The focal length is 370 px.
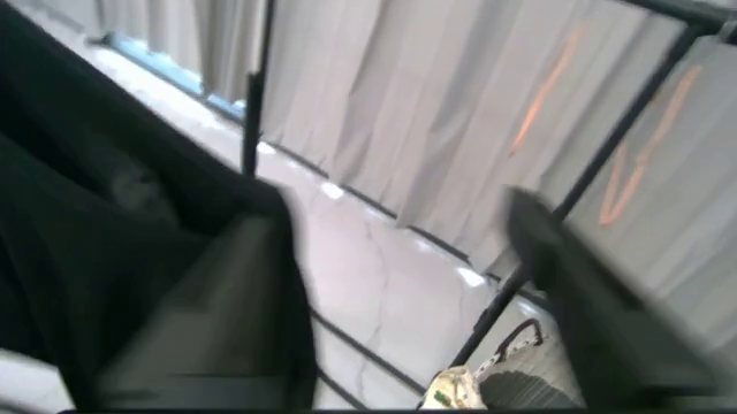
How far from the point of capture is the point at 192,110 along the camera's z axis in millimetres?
2127

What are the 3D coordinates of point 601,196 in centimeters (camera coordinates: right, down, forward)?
(82.7, -4.1, 130.8)

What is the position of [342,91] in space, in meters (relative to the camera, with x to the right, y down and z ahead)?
(-0.111, -0.531, 1.704)

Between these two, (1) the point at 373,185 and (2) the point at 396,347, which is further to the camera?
(1) the point at 373,185

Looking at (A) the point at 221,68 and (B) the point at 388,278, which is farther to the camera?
(A) the point at 221,68

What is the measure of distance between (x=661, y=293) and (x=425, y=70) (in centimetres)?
121.1

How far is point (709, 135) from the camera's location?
112.6cm

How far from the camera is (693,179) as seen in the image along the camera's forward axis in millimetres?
1194

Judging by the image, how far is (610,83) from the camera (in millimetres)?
1196

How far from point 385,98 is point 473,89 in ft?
1.29

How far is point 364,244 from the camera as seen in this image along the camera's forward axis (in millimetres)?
1639

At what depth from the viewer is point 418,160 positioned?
5.381 ft

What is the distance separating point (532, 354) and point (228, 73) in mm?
1940

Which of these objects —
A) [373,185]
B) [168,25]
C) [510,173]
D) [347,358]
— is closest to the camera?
[347,358]

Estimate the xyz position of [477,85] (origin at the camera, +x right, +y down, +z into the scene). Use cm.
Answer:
(42.4, -46.9, 143.2)

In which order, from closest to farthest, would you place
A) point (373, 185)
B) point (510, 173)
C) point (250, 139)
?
1. point (250, 139)
2. point (510, 173)
3. point (373, 185)

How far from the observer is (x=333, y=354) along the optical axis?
1.19 m

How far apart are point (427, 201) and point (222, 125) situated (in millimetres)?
1228

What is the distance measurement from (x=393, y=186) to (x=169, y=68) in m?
1.61

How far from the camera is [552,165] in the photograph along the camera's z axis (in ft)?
4.56

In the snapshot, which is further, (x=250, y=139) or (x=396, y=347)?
(x=396, y=347)

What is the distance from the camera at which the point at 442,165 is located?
163.1 cm

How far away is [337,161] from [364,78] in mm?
413
